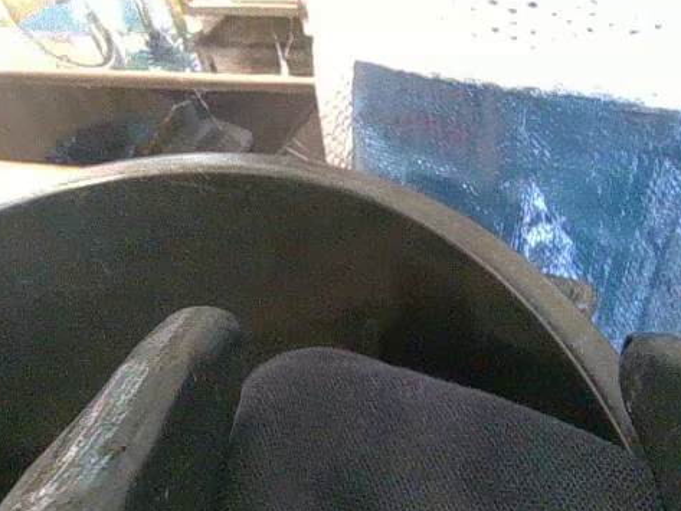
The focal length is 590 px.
Compared with the spot at <251, 448>, is the spot at <275, 180> closer to the camera? Yes or no?
no
What's the length of the vector from the spot at <356, 402> to the spot at <167, 199>? I need it in cm. Round it.
~14 centimeters
hey which is further back, the spot at <372, 431> or the spot at <619, 32>
the spot at <619, 32>
depth of the spot at <452, 474>
I need it in cm. Round it.
~9 centimeters
quick q: the spot at <167, 199> farther from cam than the spot at <356, 402>? Yes or no?
yes
How far apart, point to point, are the spot at <372, 431> and the spot at <275, 180>? I need it in cm. Round it.
~12 centimeters
Tell me how far it is between the spot at <452, 474> and the spot at <619, 32>. I need it in cm. Round it.
~18 centimeters
